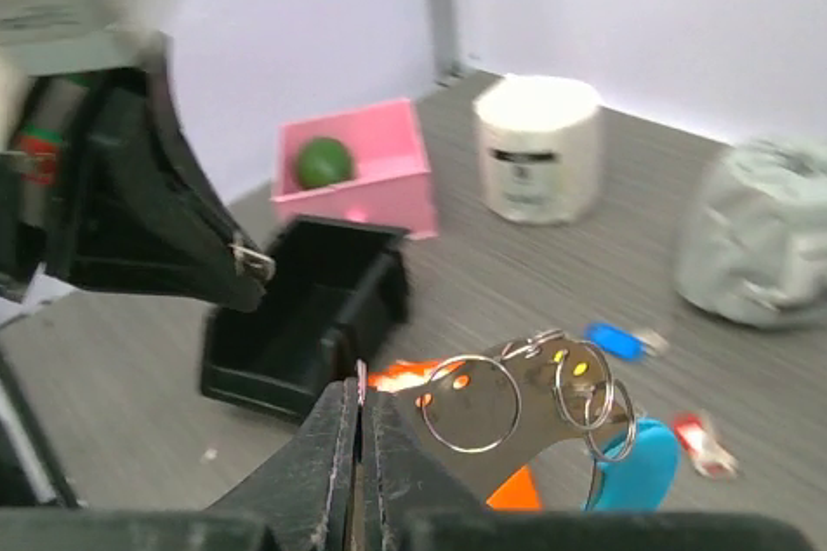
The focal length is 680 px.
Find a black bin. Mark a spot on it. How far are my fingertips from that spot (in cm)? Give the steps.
Where the fingertips would meet: at (358, 404), depth ≈ 14.9 cm
Black bin: at (289, 353), depth ≈ 59.5 cm
Ahead = object depth - fingertip depth = 59.5 - 14.9 = 44.6 cm
Right of the fingertips ≈ -6.8 cm
Down from the fingertips ≈ 0.9 cm
Distance = √(ahead² + right² + down²) = √(44.6² + (-6.8)² + 0.9²) = 45.1 cm
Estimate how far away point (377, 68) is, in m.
0.939
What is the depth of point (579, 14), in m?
0.791
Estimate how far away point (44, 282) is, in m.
0.773
